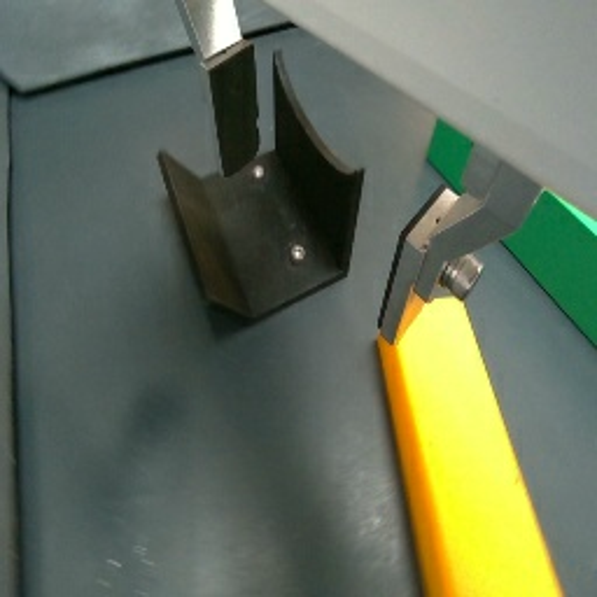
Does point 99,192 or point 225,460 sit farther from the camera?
point 99,192
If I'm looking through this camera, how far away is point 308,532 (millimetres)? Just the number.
193
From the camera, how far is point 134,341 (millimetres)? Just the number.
245
